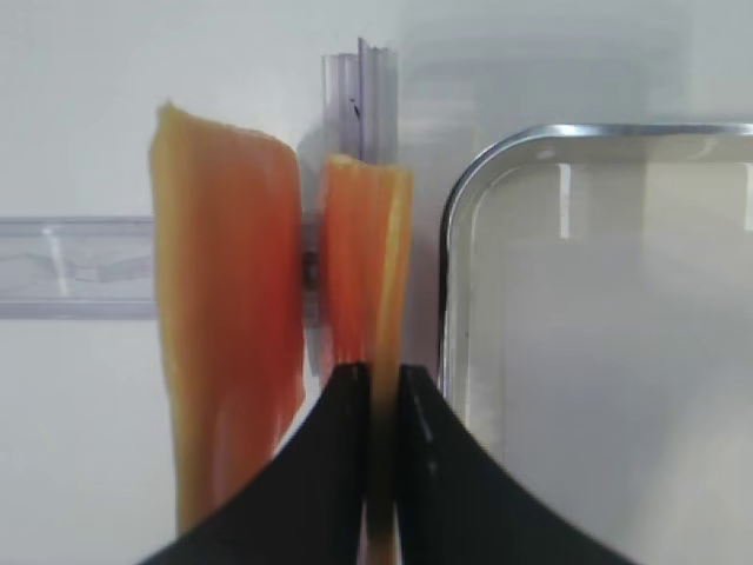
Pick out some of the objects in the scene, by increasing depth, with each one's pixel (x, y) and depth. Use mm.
- clear plastic strip: [377, 66]; 174 mm
- clear plastic strip: [341, 73]; 175 mm
- metal tray: [597, 290]; 188 mm
- clear plastic strip: [70, 267]; 200 mm

